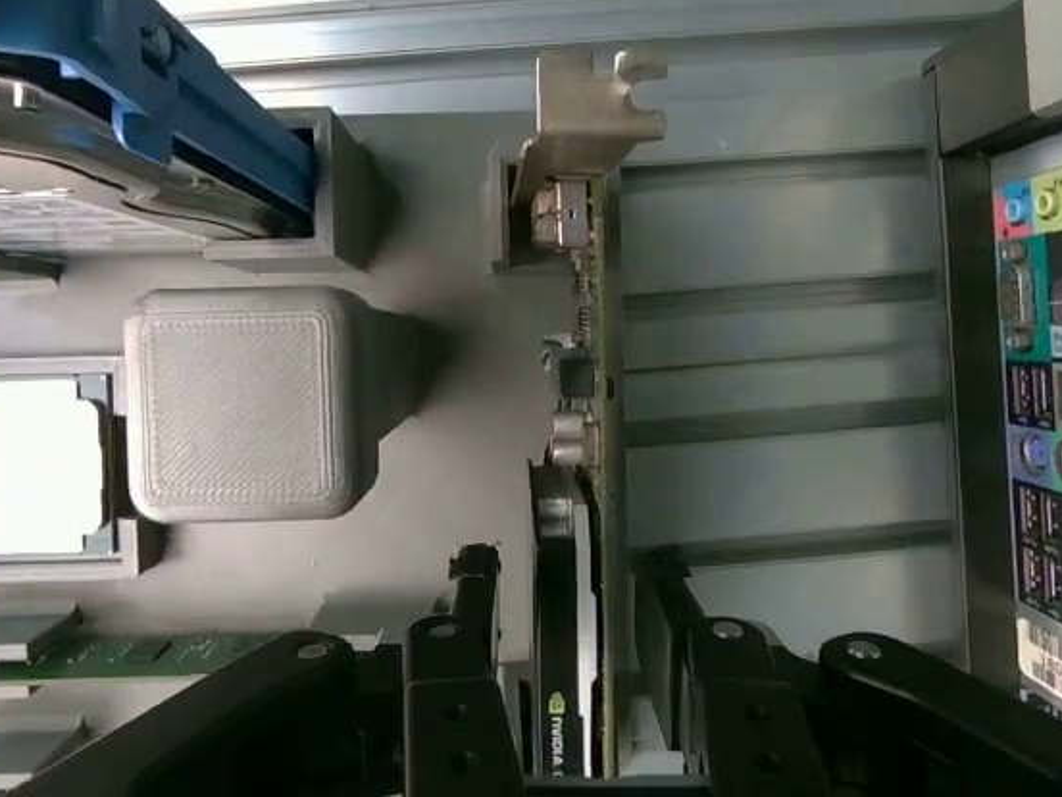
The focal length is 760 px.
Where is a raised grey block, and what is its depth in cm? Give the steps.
Pixel: (252, 401)
Opposite edges: (280, 287), (289, 519)
Span in pixels = sqrt((289 - 280)^2 + (519 - 287)^2) = 232 px
Physical span: about 2.9 cm
Depth = focal length * physical span / span in pixels = 760 * 2.9 / 232 = 9.5 cm
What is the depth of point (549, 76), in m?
0.11
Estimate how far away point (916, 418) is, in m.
0.24
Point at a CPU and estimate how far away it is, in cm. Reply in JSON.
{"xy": [24, 468], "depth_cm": 21.4}
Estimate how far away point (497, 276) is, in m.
0.23
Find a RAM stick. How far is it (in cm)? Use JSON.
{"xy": [99, 657], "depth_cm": 21.4}
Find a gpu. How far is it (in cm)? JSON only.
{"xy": [585, 355], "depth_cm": 16.1}
